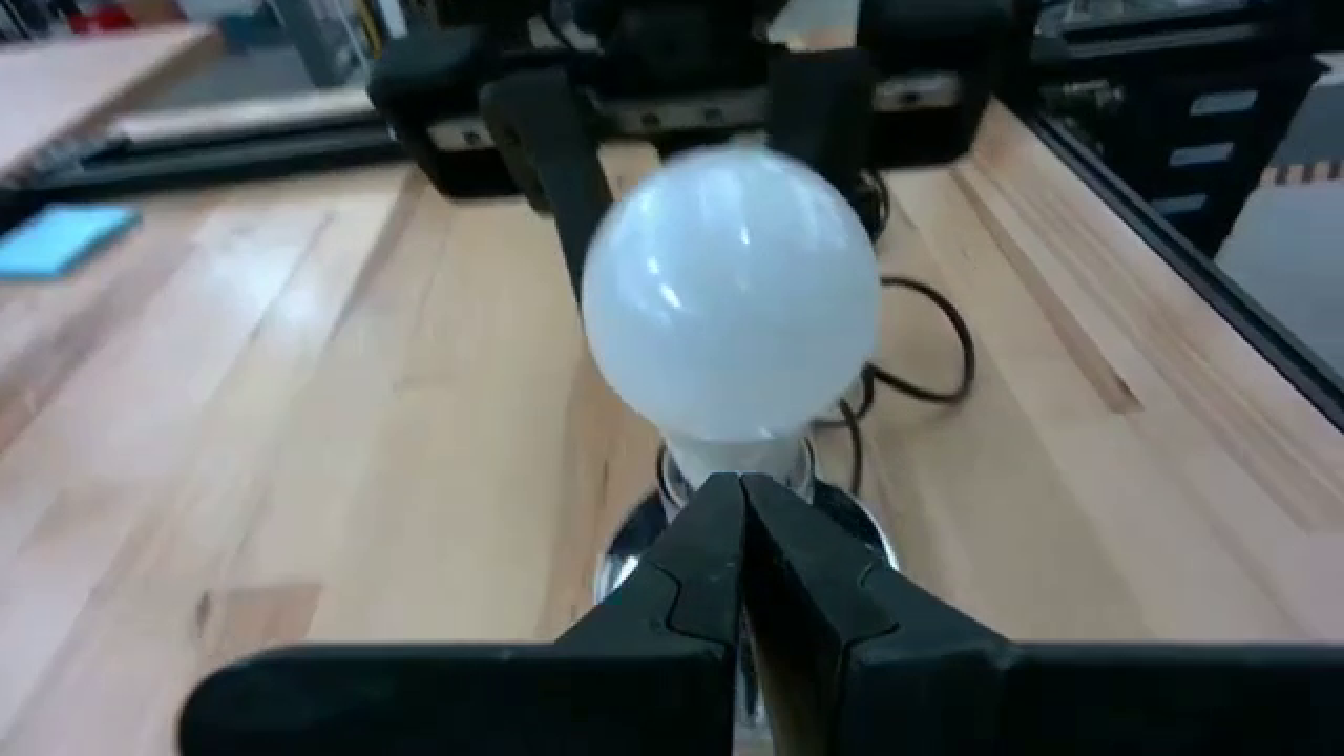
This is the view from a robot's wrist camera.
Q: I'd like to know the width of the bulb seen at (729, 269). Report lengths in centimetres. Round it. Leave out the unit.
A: 6
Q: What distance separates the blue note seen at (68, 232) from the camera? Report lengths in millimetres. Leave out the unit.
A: 462
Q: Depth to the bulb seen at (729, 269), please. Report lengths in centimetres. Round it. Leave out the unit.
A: 12
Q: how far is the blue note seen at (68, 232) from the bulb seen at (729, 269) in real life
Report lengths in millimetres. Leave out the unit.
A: 557
